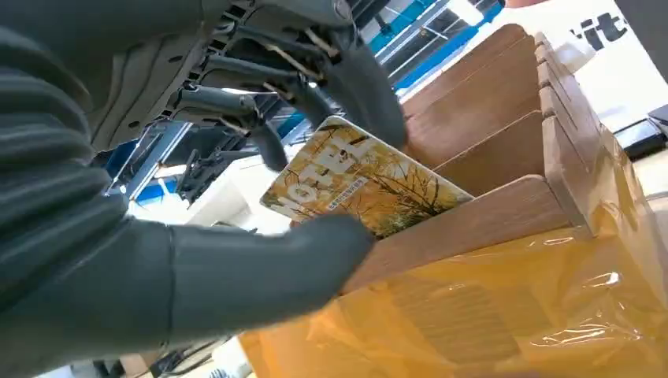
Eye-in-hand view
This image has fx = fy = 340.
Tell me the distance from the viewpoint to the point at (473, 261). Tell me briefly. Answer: It's about 111 mm away.
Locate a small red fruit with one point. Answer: The camera can't see the small red fruit from here.
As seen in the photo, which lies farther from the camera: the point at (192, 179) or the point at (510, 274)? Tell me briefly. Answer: The point at (192, 179).
